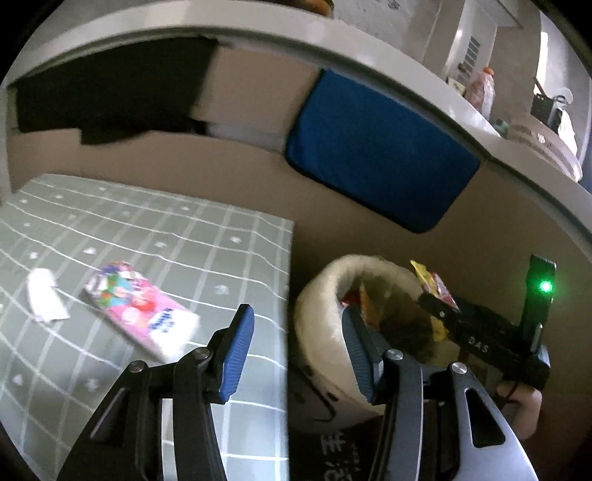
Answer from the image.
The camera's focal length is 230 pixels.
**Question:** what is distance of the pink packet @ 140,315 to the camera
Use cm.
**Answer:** 16 cm

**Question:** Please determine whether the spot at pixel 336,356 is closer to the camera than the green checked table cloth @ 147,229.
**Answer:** yep

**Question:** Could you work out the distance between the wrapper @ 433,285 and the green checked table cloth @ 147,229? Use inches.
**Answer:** 15 in

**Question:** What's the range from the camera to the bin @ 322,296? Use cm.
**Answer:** 26 cm

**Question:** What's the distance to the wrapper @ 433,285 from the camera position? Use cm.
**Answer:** 23 cm

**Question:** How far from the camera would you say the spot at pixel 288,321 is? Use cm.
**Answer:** 27 cm

